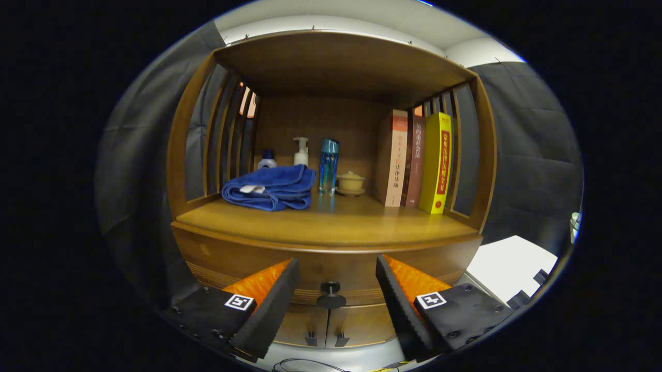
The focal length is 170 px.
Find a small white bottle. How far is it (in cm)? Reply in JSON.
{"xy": [266, 160], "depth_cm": 48.4}
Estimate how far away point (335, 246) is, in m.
0.20
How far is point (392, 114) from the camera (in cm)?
36.9
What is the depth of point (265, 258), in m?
0.18
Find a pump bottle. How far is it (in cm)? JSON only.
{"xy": [301, 152], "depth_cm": 49.6}
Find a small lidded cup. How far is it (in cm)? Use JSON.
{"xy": [350, 182], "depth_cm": 47.7}
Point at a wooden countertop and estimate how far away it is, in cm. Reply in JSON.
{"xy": [336, 224], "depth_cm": 26.6}
